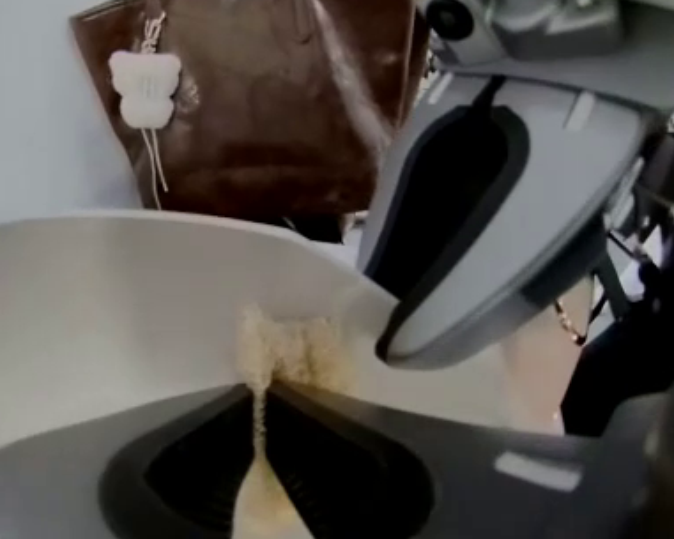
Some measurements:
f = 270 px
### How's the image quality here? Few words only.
Soft and a bit blurry, fairly bright

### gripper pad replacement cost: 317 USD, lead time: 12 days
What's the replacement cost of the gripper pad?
The gripper pad replacement costs 317 USD.

### Along the camera's depth axis, how much farther is the spot at pixel 121,177 than the brown bag near 264,75? Round it. Tell me briefly.
Around 5 centimetres deeper.

### From the spot at pixel 121,177, how far is the brown bag near 264,75? Round it. Tell me briefly.
22 centimetres

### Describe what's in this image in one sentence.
Grey gripper fingers with black hollows sit around a large pale curved surface, with a fluffy tan tuft on a twisted stem at the lower one and a shiny brown bag with a white charm behind.

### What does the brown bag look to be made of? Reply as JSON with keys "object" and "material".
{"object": "brown bag", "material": "leather or faux leather"}

### What depth would a depth sensor at the camera report for the spot at pixel 234,212? Round it. Tell me briefly.
It's about 30 centimetres away.

